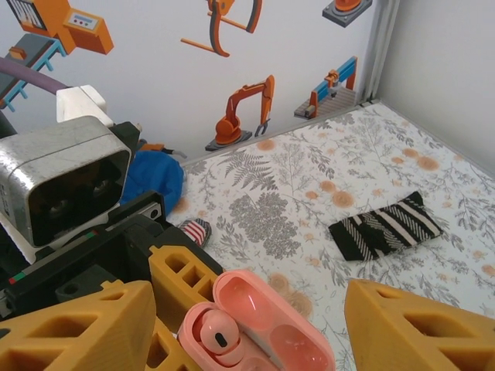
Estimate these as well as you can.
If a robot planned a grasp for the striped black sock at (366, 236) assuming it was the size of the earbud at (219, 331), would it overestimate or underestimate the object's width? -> underestimate
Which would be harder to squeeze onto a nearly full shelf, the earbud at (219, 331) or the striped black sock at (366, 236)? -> the striped black sock
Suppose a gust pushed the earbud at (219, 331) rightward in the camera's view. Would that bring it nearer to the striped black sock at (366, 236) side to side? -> yes
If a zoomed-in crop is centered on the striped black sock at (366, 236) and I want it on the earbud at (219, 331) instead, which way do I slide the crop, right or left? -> left
